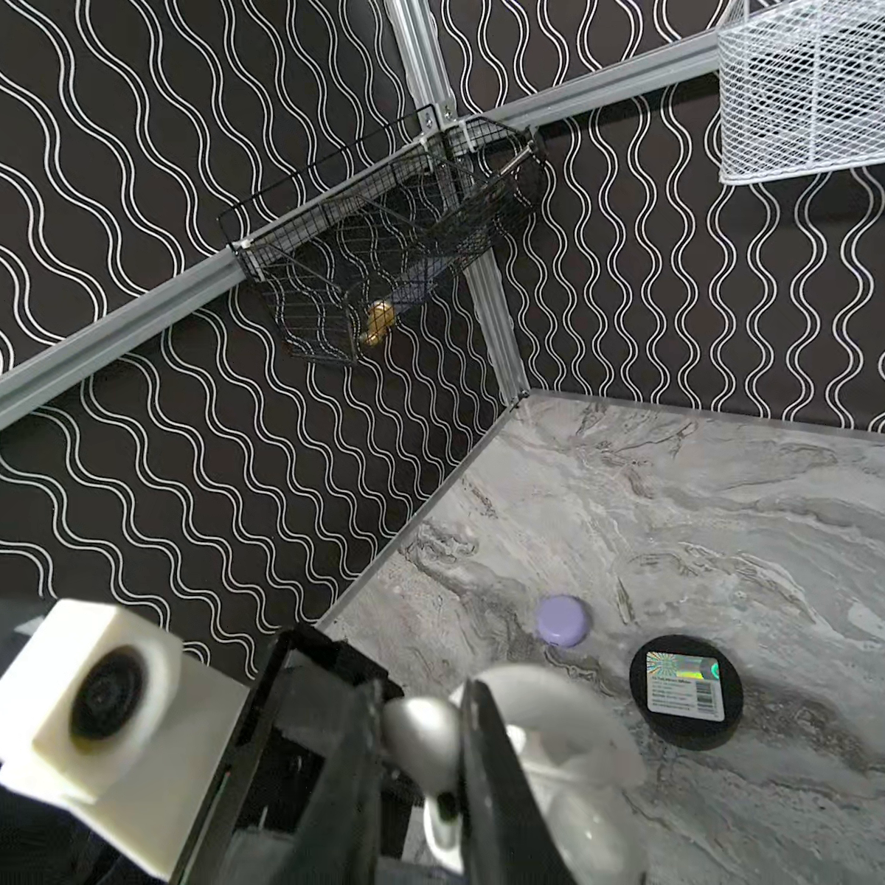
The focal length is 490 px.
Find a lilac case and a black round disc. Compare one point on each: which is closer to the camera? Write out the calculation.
Lilac case: pixel (565, 619), depth ≈ 49.3 cm
Black round disc: pixel (686, 684), depth ≈ 40.5 cm
Compare the depths: 40.5 < 49.3
Answer: black round disc
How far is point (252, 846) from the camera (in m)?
0.13
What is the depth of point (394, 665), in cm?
54.1
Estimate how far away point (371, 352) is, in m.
0.69
